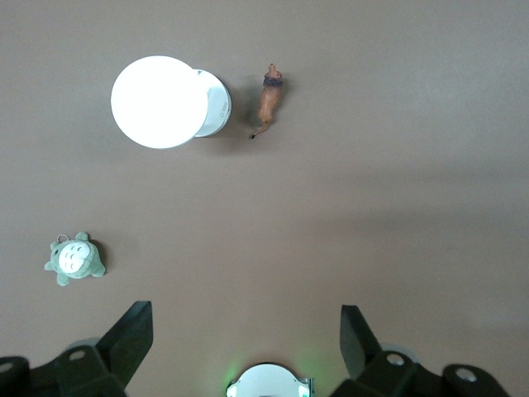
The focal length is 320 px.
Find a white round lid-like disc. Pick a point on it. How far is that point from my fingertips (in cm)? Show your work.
Where the fingertips would meet: pixel (246, 323), depth ≈ 16.4 cm
White round lid-like disc: pixel (159, 99), depth ≈ 38.8 cm
Forward = object depth - fingertip depth = 38.8 - 16.4 = 22.4 cm
Right of the fingertips ≈ -12.1 cm
Down from the fingertips ≈ -18.7 cm
Straight-line distance = sqrt(forward^2 + right^2 + down^2) = sqrt(22.4^2 + (-12.1)^2 + (-18.7)^2) = 31.6 cm
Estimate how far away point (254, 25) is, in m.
0.57
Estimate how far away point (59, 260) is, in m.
0.62
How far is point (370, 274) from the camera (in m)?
0.66
